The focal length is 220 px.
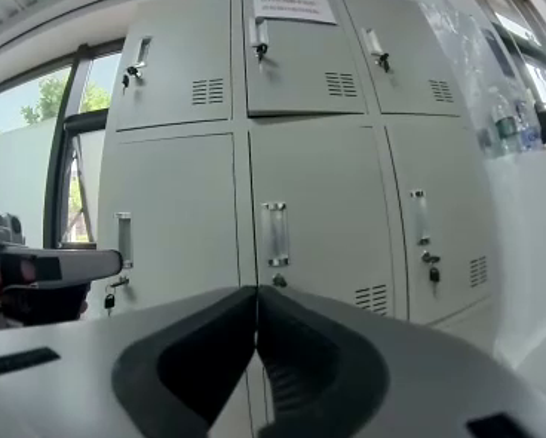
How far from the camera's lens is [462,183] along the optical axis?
1.431ft

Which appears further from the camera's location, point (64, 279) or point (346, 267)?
point (346, 267)

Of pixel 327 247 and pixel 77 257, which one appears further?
pixel 327 247

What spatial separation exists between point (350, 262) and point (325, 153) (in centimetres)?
20.8

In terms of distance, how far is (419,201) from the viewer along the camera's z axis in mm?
424

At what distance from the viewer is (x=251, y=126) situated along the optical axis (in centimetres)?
41.3

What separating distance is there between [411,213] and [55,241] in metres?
1.716

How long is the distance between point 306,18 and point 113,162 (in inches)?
22.56

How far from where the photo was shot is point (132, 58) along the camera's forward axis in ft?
1.307

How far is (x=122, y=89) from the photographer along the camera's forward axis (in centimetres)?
39.6

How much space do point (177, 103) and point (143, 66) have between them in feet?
0.508

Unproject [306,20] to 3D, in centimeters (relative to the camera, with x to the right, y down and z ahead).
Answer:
(9.3, -48.4, 41.9)

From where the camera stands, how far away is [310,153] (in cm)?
41.3

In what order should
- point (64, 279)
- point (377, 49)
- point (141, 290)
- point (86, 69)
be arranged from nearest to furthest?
point (64, 279)
point (141, 290)
point (377, 49)
point (86, 69)

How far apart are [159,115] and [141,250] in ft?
0.917

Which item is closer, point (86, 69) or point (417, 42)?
point (417, 42)

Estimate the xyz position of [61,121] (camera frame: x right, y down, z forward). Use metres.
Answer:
(-1.400, -0.589, 1.021)

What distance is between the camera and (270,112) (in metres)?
0.402

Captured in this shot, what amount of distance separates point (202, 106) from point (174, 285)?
360 millimetres

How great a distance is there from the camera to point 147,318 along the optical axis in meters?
0.072

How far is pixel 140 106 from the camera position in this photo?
39.9 cm

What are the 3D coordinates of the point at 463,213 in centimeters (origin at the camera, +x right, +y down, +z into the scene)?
(43.3, 0.3, 43.3)

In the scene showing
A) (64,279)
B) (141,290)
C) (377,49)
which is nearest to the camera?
(64,279)
